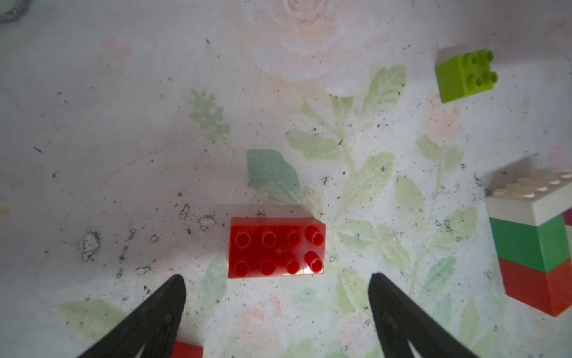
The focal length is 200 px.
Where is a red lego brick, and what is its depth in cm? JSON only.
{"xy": [275, 246], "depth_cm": 12.9}
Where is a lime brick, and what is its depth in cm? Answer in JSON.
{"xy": [465, 77], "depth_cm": 16.2}
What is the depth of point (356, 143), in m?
0.16
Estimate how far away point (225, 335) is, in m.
0.14
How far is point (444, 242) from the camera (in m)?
0.18
